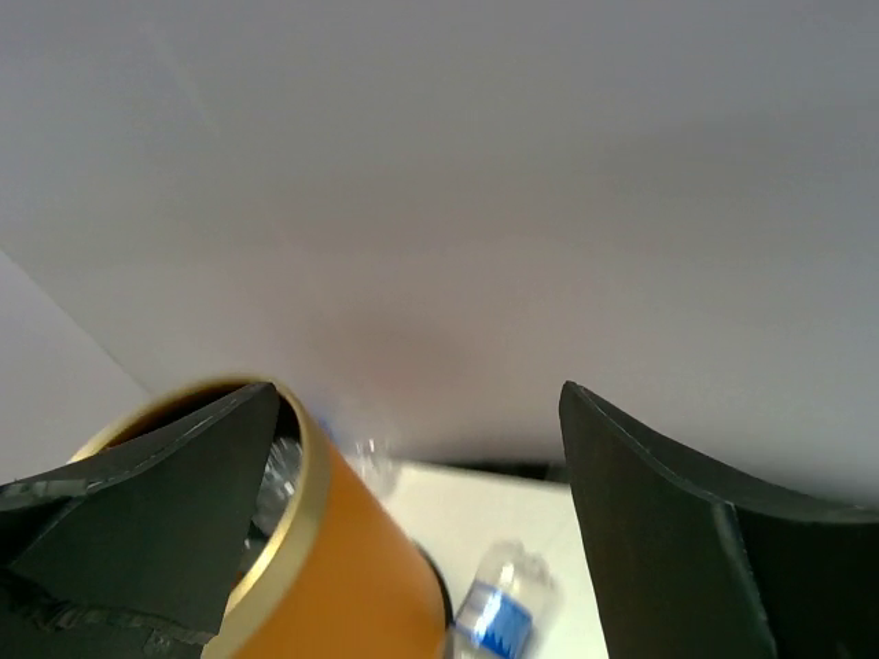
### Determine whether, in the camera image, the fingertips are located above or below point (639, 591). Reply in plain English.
The fingertips appear above point (639, 591) in the camera image.

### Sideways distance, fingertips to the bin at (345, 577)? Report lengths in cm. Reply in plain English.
About 5.5 cm left, I think.

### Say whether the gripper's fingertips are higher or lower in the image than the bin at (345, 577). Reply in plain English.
The gripper's fingertips are higher in the image.

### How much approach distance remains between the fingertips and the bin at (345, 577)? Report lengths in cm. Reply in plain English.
1.6 cm or so.

